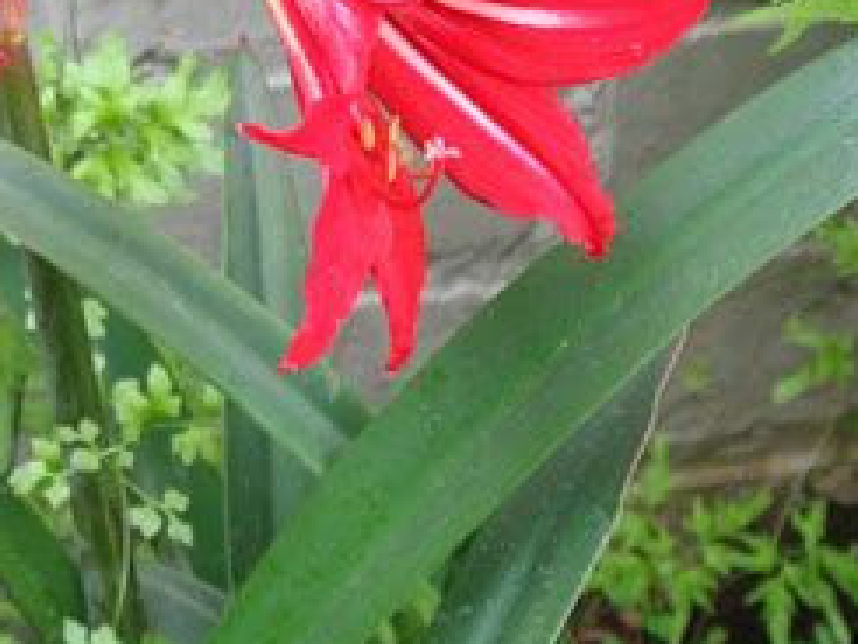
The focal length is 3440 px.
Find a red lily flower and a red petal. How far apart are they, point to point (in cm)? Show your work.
Red lily flower: at (439, 54), depth ~ 75.6 cm
Red petal: at (562, 22), depth ~ 74.3 cm
Gap across the image ~ 2.6 cm
Depth gap = 75.6 - 74.3 = 1.3 cm
Distance = sqrt(gap across the image**2 + depth gap**2) = sqrt(2.6**2 + 1.3**2) = 2.9 cm
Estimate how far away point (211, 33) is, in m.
1.19
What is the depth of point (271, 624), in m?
0.82
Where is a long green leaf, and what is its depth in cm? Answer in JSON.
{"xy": [85, 211], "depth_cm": 85.4}
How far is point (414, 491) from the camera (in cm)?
81.5
